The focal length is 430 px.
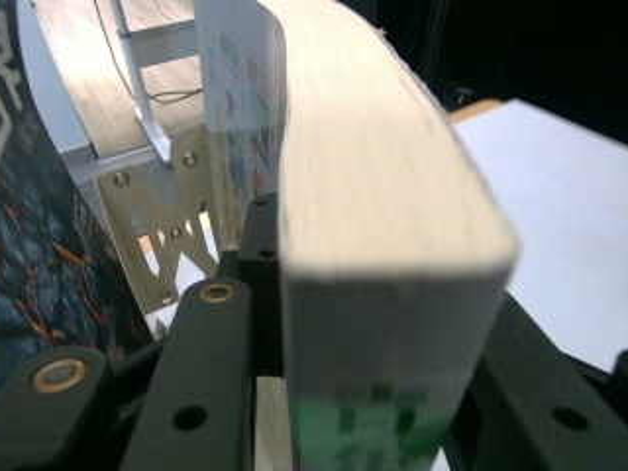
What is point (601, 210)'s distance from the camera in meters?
0.457

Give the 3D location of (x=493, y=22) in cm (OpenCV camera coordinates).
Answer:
(63.1, -75.1, 151.6)

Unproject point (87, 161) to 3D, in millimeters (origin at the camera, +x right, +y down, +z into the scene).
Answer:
(-885, -287, 1608)

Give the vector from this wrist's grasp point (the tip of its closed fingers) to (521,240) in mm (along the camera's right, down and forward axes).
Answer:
(196, -2, 310)

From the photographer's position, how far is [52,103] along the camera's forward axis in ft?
4.754

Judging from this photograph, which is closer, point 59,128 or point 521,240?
point 521,240

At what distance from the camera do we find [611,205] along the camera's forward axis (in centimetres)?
46.4

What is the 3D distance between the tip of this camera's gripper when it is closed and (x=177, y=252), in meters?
0.222

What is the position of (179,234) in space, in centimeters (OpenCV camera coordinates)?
(-9.6, -0.1, 29.9)

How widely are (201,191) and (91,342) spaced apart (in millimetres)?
123

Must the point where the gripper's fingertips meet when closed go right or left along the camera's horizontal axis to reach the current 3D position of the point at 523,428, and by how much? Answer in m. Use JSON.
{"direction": "right", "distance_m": 0.019}

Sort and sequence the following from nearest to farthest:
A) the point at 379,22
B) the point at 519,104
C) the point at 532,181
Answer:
the point at 532,181 < the point at 519,104 < the point at 379,22

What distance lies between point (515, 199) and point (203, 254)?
1.121ft

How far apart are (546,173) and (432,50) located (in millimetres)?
1250

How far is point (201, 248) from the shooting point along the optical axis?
0.315m

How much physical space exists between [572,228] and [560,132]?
19.8 cm

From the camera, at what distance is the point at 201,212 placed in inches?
11.56

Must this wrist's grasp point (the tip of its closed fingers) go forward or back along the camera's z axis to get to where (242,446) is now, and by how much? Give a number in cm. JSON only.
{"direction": "back", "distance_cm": 6.6}

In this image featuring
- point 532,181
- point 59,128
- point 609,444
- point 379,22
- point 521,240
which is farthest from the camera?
point 379,22

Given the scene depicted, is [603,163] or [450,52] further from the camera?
[450,52]

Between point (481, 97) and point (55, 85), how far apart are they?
5.237ft

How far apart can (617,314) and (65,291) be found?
40.4cm

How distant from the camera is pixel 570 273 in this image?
393mm

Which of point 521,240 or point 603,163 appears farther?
point 603,163

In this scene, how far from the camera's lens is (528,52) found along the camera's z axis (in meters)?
1.452

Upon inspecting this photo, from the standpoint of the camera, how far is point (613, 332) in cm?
34.8

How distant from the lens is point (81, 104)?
1.977 meters
